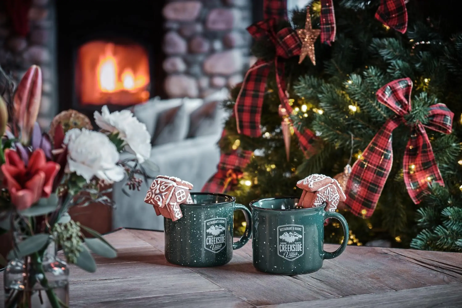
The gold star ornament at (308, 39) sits 1.90 metres from the camera.
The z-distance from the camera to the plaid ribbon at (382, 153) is 1.78 metres.
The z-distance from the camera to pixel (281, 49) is 1.96 metres.
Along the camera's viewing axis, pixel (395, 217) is 1.92 metres out.
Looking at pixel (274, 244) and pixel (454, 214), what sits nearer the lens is pixel (274, 244).
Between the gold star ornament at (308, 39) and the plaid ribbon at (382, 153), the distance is 0.35 metres.
